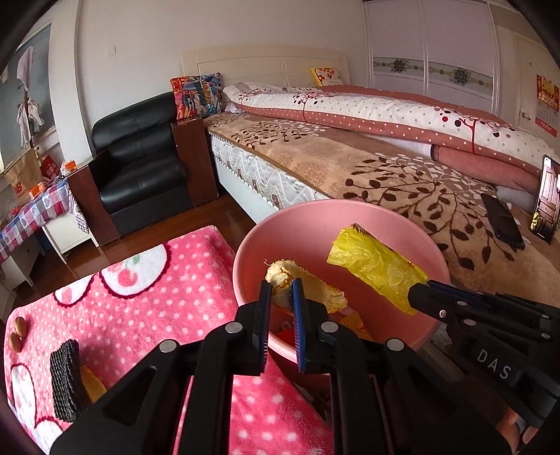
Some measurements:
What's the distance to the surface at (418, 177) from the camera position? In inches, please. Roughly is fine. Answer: Looks like 14 in.
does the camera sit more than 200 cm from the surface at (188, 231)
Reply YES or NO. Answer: NO
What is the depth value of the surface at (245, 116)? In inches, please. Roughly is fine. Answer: Approximately 44 in.
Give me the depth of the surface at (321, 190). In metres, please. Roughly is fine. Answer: 0.43 m, roughly.
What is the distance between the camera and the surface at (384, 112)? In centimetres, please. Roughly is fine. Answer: About 47 cm.
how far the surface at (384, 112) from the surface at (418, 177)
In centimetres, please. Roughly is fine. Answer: They're about 24 cm apart.
